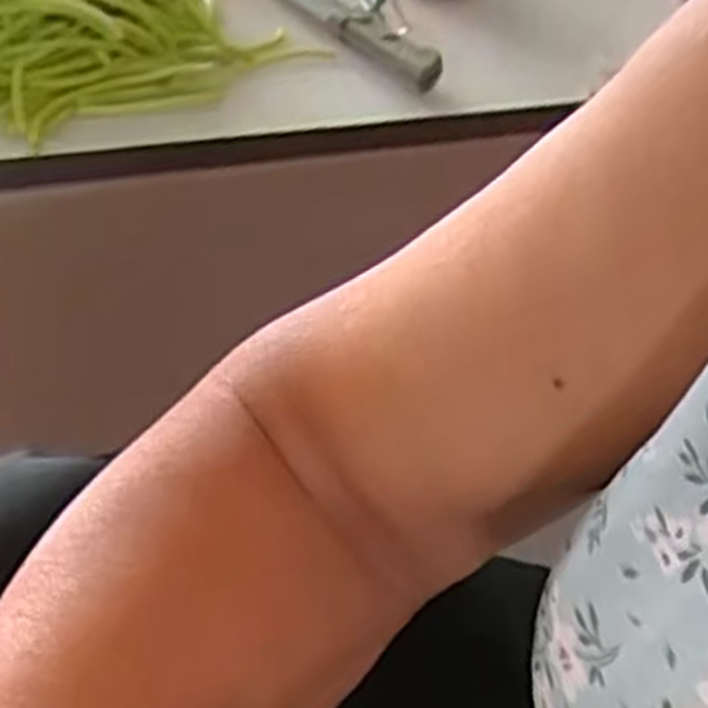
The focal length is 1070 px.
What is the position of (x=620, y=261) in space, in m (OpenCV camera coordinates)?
(0.064, -0.022, 0.256)

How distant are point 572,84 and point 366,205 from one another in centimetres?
127.2

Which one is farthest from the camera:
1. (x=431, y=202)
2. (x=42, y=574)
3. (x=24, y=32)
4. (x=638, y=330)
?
(x=431, y=202)

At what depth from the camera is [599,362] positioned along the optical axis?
0.853ft

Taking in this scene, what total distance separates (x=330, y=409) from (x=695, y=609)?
121mm

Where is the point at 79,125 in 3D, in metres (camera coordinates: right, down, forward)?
(-0.165, -0.137, 0.639)

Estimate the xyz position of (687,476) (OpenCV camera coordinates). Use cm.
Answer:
(7.1, 2.6, 22.9)

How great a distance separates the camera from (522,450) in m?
0.280

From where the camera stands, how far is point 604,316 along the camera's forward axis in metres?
0.258

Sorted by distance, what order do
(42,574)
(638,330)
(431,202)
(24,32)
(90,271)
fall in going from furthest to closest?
(431,202) → (90,271) → (24,32) → (42,574) → (638,330)

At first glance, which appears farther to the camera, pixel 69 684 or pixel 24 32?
pixel 24 32

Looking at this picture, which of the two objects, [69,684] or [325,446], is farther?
[325,446]

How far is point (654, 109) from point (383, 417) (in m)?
0.109

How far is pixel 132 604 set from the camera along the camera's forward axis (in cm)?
27.5

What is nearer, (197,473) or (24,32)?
(197,473)

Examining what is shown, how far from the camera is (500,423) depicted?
280mm

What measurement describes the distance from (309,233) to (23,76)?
0.744 feet

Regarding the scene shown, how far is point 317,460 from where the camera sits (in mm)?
306

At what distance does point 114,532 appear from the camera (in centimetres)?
28.8

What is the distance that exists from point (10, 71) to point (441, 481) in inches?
18.29

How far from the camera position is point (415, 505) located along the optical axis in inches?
11.81

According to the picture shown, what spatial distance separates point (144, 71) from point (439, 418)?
459 millimetres

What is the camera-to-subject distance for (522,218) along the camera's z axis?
0.898ft
